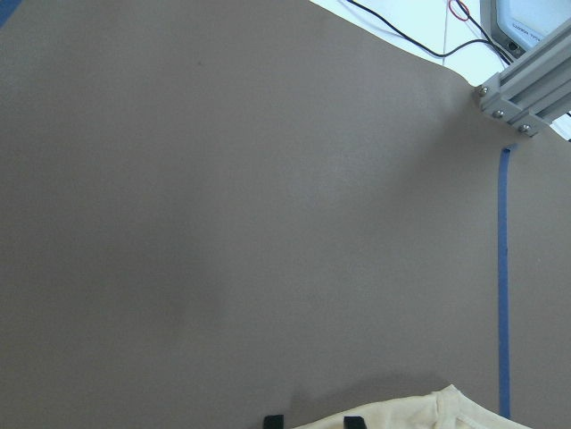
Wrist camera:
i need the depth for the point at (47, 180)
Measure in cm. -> 23.1
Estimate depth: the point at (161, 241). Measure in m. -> 0.243
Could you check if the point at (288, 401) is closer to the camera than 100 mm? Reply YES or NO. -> NO.
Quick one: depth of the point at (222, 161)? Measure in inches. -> 10.9
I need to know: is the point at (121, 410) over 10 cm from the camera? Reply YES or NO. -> YES.
